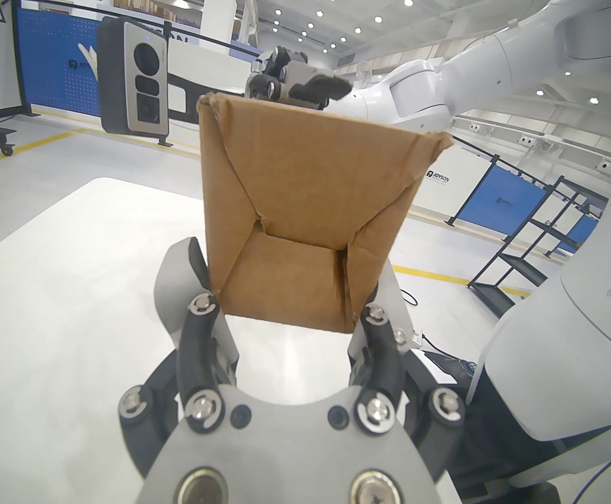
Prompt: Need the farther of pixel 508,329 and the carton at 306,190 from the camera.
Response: Pixel 508,329

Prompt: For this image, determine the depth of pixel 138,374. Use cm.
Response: 22.9 cm

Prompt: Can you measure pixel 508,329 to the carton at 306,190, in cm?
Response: 44.7 cm

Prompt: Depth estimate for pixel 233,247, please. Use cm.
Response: 10.2 cm

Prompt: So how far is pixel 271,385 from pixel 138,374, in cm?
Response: 14.4 cm

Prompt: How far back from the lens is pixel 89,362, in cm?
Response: 22.1 cm

